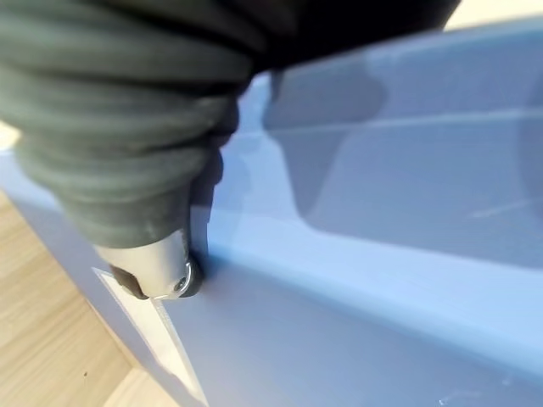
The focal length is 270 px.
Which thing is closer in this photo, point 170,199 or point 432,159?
point 432,159

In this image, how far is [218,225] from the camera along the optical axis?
0.078 metres

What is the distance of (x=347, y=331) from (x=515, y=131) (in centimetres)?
5.4

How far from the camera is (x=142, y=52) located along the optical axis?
0.122 feet

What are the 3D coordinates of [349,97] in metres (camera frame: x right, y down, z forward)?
(0.015, -0.020, 0.045)

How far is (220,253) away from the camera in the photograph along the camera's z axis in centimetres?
8.4

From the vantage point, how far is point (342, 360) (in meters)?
0.077

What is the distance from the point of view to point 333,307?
6.6 cm

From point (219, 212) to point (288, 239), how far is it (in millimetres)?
22

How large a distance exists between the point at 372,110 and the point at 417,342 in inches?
1.93

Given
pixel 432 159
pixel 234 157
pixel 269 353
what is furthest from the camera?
pixel 269 353

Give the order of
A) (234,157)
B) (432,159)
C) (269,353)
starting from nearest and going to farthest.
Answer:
(432,159), (234,157), (269,353)

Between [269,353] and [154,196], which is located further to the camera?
[269,353]

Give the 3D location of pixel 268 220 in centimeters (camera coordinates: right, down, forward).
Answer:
(0.2, 0.1, 6.6)

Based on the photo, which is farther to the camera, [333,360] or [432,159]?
[333,360]

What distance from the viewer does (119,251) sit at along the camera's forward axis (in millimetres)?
71

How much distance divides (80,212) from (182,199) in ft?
0.080

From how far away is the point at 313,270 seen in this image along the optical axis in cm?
6.5

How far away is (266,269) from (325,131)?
0.132 feet

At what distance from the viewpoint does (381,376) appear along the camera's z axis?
0.234 ft

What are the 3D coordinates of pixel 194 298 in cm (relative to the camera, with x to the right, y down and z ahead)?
(-2.6, 3.3, 11.0)

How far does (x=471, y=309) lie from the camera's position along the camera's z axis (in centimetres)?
4.8

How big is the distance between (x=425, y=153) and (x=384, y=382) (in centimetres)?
6.3
